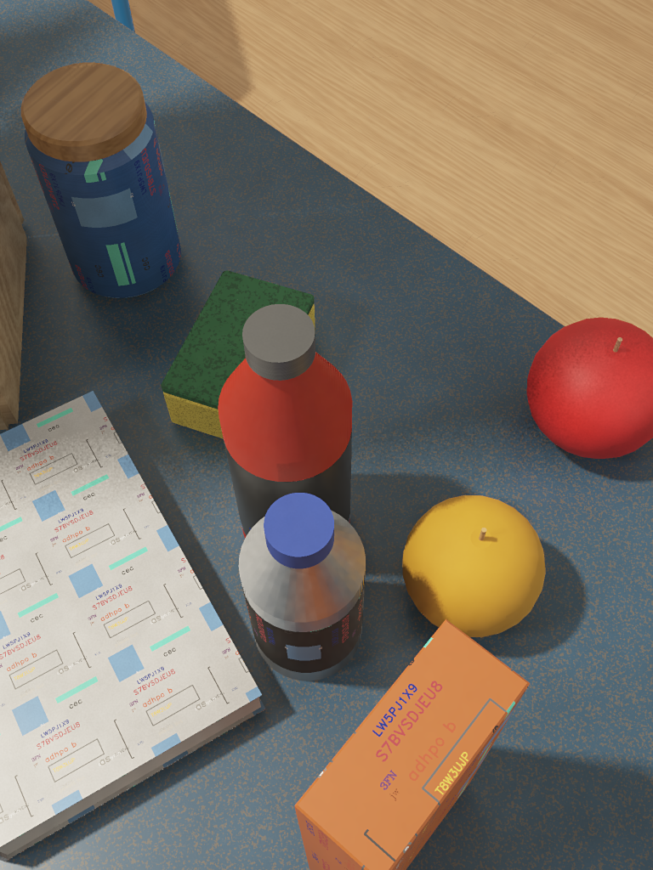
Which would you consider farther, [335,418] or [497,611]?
[497,611]

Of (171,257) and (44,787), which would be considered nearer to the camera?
(44,787)

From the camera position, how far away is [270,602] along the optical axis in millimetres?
424

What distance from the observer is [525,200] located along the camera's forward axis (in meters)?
1.89

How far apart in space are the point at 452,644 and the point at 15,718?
248 millimetres

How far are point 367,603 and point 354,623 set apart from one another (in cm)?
6.3

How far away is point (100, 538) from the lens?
0.52m

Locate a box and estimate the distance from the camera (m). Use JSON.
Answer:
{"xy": [409, 758], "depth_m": 0.313}

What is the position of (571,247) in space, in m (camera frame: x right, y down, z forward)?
(0.467, -0.357, 1.821)

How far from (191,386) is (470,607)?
0.668 ft

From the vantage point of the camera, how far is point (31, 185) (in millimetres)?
689

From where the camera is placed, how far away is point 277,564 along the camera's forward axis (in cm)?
41.4

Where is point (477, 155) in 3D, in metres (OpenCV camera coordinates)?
(0.308, -0.569, 1.948)

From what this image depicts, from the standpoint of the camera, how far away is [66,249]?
60.8cm

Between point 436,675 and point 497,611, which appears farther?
point 497,611

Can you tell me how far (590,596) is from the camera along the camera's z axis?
0.53 m

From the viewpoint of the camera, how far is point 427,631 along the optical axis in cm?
51.7

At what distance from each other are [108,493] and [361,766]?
0.27 meters

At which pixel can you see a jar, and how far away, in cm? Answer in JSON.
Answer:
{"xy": [103, 177], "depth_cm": 53.8}
